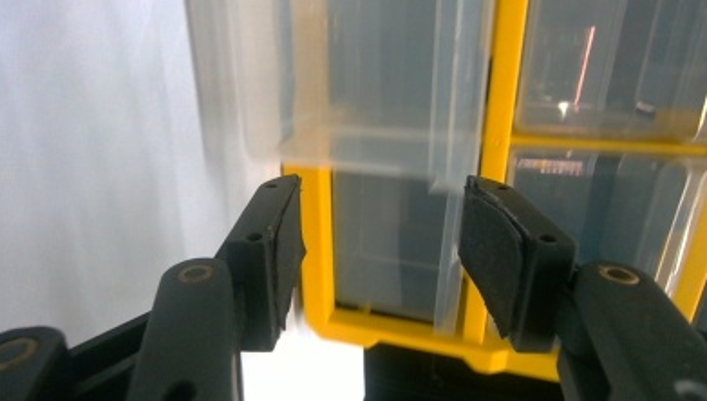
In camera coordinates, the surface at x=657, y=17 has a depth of 0.166 meters.
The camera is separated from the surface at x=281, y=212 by 0.084 meters.
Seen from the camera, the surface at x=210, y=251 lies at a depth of 0.169 meters.
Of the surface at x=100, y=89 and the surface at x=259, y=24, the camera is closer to the surface at x=100, y=89.
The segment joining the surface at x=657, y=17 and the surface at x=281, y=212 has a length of 0.184 meters.
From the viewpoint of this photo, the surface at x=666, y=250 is 0.189 meters away.
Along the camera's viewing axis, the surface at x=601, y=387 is 0.062 meters out.
